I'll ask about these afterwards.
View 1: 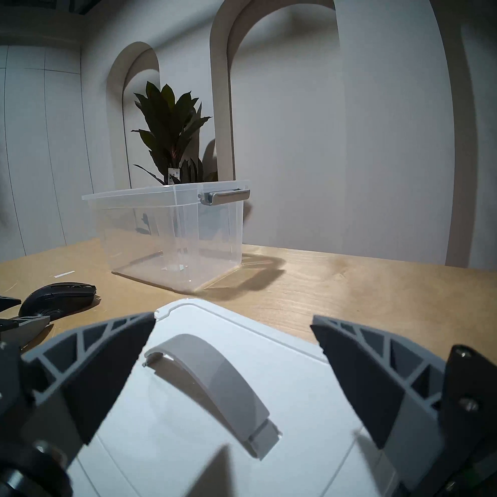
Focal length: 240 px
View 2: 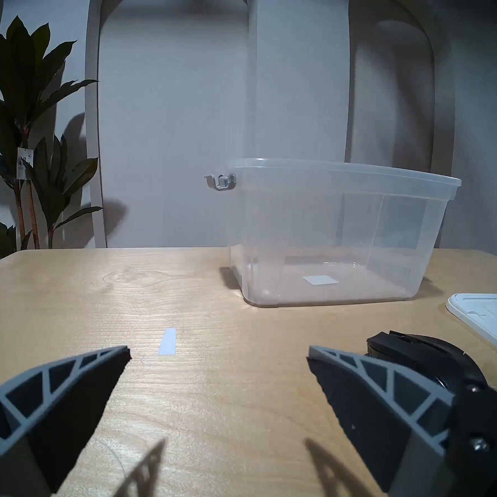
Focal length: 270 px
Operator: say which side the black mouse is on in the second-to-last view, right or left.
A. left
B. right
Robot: A
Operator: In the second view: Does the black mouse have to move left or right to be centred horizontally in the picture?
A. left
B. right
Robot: A
